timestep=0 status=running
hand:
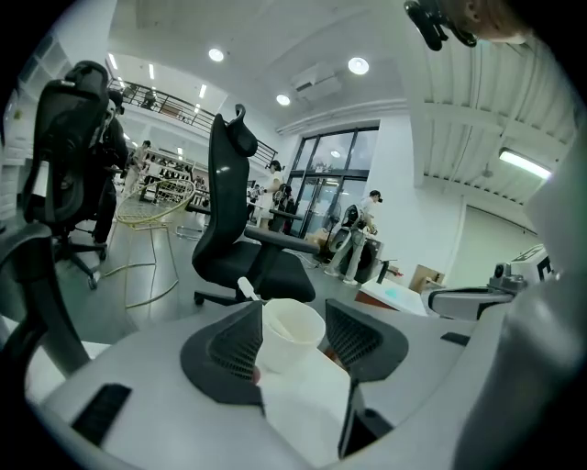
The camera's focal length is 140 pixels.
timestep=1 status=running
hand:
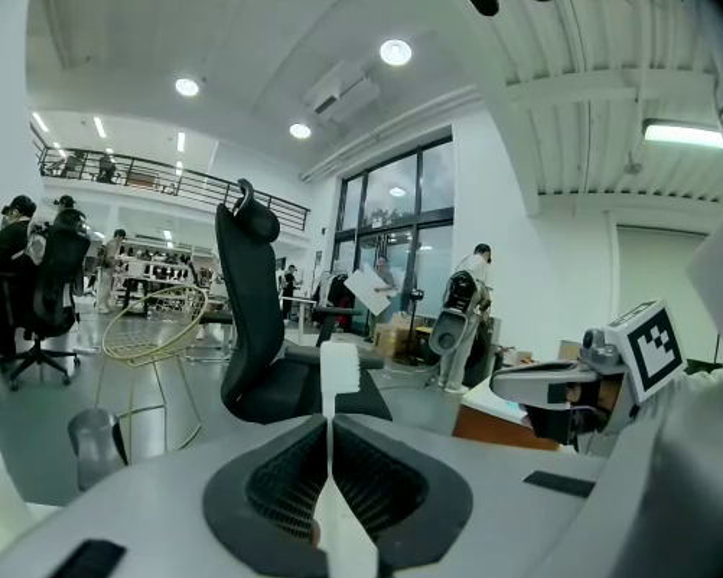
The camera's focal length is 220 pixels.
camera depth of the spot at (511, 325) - 9.0 ft
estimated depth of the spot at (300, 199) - 20.1 ft
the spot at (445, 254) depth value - 12.9 ft
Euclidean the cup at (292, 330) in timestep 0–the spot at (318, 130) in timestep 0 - 19.7 ft
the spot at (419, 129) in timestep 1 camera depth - 13.6 ft
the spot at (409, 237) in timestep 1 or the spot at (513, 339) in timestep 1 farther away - The spot at (409, 237) in timestep 1
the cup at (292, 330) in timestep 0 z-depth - 0.6 ft
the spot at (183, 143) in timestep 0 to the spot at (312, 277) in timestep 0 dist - 18.7 ft
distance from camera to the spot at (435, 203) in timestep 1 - 13.7 ft
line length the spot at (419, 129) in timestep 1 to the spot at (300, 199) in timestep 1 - 12.1 ft
